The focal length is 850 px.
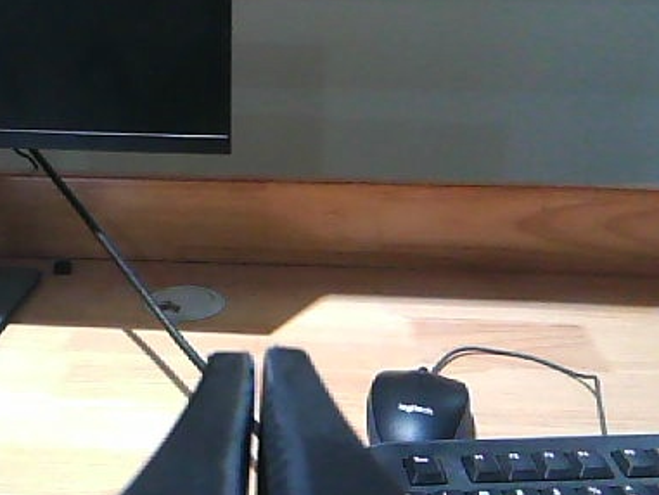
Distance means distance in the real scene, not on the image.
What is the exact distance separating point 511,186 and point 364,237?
0.438ft

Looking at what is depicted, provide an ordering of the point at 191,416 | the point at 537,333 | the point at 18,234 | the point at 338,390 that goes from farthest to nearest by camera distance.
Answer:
the point at 18,234
the point at 537,333
the point at 338,390
the point at 191,416

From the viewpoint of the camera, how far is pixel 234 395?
101mm

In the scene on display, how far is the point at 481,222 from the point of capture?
757 mm

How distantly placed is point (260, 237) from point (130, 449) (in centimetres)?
29.1

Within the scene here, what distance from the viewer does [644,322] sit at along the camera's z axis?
689mm

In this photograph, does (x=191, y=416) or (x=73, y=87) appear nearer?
(x=191, y=416)

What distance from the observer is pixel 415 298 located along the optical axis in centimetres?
71.5

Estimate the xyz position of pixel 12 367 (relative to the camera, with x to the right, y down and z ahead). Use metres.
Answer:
(-0.222, 0.085, 0.588)

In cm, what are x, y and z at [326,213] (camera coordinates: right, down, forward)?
(-0.3, -3.0, 75.5)

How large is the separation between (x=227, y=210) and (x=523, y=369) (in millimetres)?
290

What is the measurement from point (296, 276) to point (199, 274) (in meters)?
0.086

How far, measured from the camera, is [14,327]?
64.4 cm

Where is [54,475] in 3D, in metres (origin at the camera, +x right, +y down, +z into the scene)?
(-0.156, 0.130, 0.482)

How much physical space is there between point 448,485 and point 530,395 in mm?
162

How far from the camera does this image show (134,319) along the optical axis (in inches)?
26.16

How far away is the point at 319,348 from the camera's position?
24.87 inches

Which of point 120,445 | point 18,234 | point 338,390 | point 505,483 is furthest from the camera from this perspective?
point 18,234

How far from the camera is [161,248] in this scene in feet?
2.514

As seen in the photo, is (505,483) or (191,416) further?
(505,483)

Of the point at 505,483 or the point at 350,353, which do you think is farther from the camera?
the point at 350,353

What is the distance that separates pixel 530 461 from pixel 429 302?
26.3 cm

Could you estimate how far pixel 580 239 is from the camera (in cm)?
76.2
